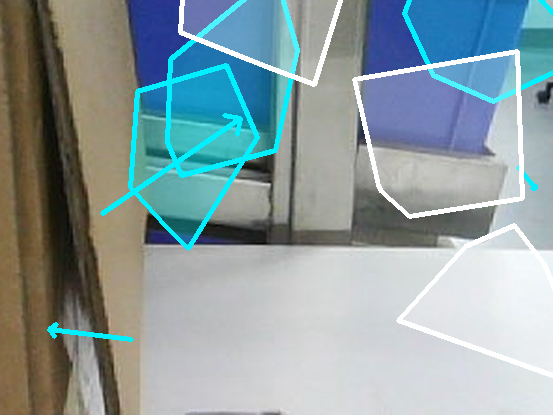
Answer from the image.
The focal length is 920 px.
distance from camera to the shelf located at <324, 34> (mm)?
around 710 millimeters

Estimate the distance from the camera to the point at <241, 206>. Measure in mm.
around 745 millimeters

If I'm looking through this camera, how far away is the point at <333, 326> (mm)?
around 602 millimeters

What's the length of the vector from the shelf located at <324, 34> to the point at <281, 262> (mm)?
around 175 millimeters

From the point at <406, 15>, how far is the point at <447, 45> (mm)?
around 43 millimeters

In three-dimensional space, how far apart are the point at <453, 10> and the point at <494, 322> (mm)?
around 277 millimeters

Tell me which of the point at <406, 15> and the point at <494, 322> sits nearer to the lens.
the point at <494, 322>

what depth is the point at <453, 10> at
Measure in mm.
around 771 millimeters

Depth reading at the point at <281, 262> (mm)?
around 691 millimeters

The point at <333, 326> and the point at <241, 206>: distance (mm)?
around 174 millimeters

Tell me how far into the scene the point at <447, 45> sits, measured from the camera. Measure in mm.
around 781 millimeters

